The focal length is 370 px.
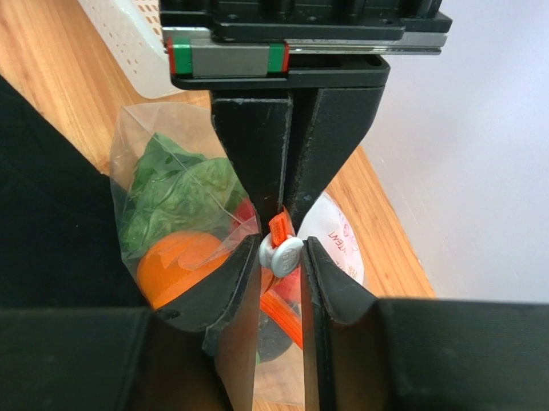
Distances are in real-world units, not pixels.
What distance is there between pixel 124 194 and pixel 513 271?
0.51 m

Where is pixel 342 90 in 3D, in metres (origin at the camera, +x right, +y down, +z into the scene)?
(0.019, -0.033, 0.105)

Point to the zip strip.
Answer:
(282, 313)

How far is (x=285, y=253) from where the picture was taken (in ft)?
0.43

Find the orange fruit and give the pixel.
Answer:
(175, 266)

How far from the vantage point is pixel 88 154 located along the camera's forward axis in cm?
33.2

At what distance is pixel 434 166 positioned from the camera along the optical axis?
0.54 meters

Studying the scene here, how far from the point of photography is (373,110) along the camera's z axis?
0.11 metres

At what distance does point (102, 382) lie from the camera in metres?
0.03

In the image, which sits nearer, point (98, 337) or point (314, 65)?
point (98, 337)

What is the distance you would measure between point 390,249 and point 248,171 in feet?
1.59

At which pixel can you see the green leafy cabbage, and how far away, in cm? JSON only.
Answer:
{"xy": [175, 188], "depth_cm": 25.9}

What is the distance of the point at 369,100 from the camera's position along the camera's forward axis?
10.9cm

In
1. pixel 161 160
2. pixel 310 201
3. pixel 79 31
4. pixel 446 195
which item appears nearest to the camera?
pixel 310 201

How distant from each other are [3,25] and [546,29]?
1.834ft

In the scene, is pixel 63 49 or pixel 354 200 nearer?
pixel 63 49

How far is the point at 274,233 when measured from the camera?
135mm

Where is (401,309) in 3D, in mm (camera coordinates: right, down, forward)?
(12, 10, 34)

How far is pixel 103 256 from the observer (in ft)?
0.95

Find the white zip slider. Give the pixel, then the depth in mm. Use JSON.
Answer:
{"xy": [280, 254], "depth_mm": 131}

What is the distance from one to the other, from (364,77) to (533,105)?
44.9 centimetres
